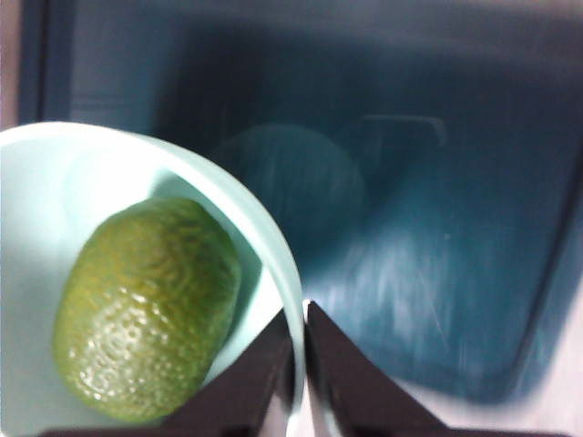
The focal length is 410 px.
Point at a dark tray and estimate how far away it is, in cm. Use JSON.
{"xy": [436, 228], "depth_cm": 17.5}
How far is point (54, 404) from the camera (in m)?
0.136
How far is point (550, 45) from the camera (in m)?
0.153
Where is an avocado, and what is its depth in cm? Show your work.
Pixel: (146, 309)
Opposite edges: (94, 407), (200, 205)
Span in pixels = sqrt((200 - 94)**2 + (407 - 205)**2) = 228 px
True span ~ 6.7 cm
Depth = focal length * true span / span in pixels = 410 * 6.7 / 228 = 12.0 cm
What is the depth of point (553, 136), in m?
0.159
